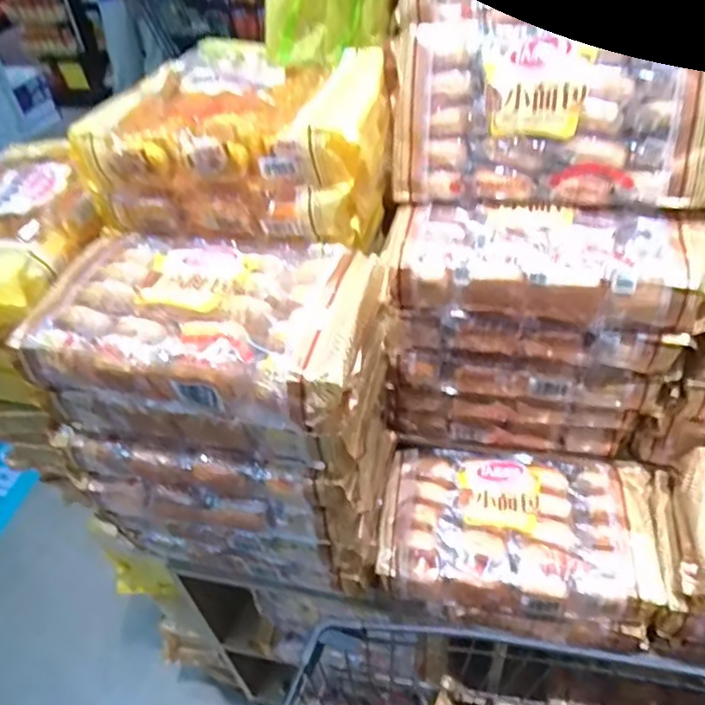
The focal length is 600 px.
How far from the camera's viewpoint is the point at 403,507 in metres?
0.80

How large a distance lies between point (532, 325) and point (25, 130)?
1.83 metres

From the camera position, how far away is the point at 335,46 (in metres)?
0.73

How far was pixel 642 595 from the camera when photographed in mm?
688

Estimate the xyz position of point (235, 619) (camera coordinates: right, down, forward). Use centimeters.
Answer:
(-21.3, 48.6, 109.2)

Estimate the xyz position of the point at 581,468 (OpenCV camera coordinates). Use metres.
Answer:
(0.309, 0.157, 0.811)

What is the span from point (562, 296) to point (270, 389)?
1.061ft

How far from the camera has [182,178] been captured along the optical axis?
640 millimetres

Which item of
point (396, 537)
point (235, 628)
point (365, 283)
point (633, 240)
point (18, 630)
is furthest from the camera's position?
point (18, 630)

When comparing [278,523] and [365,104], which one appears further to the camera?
[278,523]

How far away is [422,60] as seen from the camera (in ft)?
2.16

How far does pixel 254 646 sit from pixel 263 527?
501 mm

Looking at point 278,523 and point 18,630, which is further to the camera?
point 18,630

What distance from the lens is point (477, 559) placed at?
0.73 m

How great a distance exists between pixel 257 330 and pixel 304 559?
0.31m

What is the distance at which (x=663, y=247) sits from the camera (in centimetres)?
62.2

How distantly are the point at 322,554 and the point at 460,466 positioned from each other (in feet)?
0.75

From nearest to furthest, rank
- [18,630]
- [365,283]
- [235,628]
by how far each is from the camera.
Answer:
[365,283] < [235,628] < [18,630]

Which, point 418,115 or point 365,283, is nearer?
point 365,283

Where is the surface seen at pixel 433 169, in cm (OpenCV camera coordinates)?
(9.2, -20.9, 68.8)

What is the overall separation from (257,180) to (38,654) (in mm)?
1481

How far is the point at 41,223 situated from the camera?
66.5 centimetres

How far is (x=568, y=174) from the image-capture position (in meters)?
0.65
